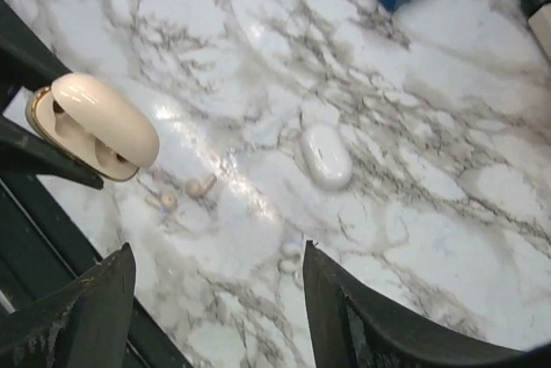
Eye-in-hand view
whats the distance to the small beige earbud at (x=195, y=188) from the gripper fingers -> ~0.308 metres
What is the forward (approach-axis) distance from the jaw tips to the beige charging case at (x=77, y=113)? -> ~0.061 metres
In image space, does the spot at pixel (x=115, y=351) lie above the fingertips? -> No
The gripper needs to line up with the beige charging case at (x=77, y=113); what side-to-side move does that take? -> Left: 0.056 metres
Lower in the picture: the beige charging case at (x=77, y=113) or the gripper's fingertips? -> The gripper's fingertips
